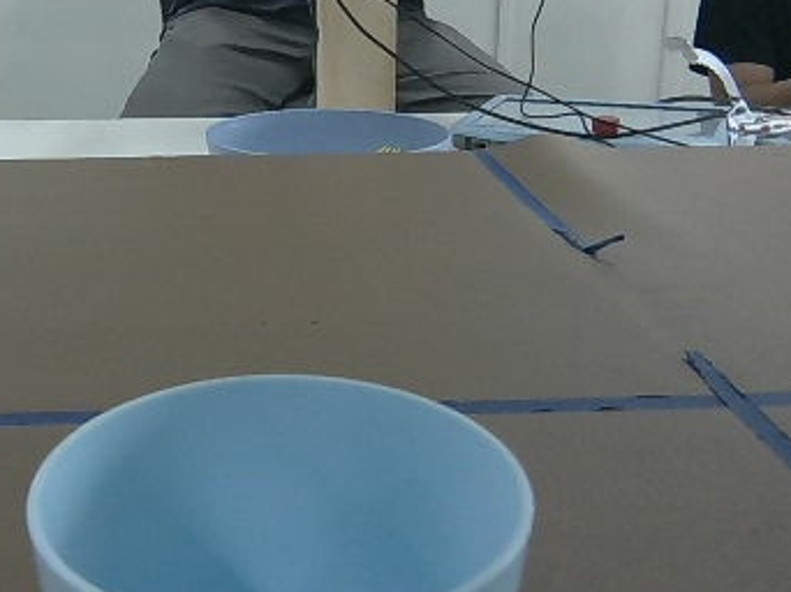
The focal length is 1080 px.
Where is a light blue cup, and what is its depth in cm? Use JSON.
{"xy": [283, 570], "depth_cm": 20.5}
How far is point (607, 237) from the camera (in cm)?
57.2
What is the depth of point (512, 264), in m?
0.53
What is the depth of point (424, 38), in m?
1.65
